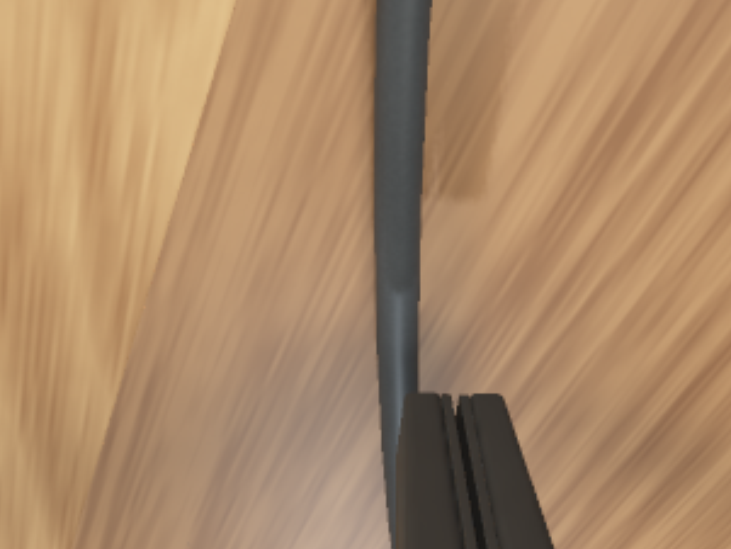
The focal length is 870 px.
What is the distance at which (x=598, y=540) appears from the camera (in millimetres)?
169

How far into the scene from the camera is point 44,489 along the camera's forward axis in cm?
15.1

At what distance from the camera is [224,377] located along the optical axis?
0.446 feet

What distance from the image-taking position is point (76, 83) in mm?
103

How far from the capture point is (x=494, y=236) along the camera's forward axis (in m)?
0.121

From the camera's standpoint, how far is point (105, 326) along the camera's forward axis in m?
0.128

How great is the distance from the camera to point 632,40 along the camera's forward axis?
0.104m

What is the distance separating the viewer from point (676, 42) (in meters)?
0.105
